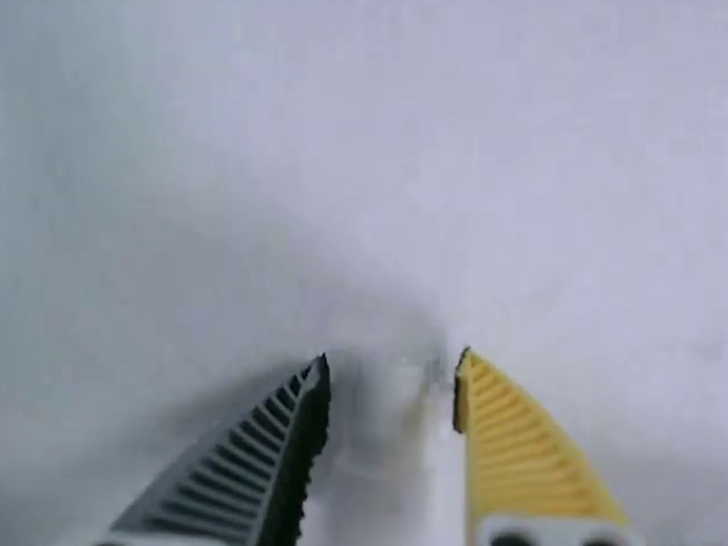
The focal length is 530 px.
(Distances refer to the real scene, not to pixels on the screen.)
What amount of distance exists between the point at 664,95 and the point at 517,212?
0.184ft

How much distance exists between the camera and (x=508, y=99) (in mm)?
146

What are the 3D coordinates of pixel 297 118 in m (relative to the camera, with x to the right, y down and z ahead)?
(-0.017, -0.040, 0.138)

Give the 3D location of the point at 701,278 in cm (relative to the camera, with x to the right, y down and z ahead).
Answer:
(9.4, 0.1, 14.9)

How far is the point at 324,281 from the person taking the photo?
0.136 meters

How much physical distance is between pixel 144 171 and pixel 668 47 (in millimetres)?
148

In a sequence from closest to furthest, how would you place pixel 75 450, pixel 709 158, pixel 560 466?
1. pixel 560 466
2. pixel 75 450
3. pixel 709 158

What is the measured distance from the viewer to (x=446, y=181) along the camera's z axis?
14.2 cm

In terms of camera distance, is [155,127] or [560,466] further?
[155,127]

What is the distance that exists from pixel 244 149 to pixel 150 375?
60mm

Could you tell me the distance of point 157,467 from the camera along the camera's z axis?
129 mm

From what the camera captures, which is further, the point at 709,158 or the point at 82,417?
the point at 709,158

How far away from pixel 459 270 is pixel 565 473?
2.45 inches

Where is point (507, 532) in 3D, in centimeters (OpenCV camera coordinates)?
(2.1, 3.7, 7.7)

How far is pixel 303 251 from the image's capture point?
0.446 feet

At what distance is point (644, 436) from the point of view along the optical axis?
0.143m

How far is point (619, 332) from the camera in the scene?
14.5 centimetres

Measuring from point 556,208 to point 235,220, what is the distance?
86mm

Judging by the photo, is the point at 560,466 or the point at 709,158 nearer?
the point at 560,466

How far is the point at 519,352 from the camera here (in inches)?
5.57

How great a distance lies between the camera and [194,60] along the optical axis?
135 millimetres

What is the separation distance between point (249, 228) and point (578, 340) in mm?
92

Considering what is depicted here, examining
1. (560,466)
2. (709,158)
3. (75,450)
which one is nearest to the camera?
(560,466)
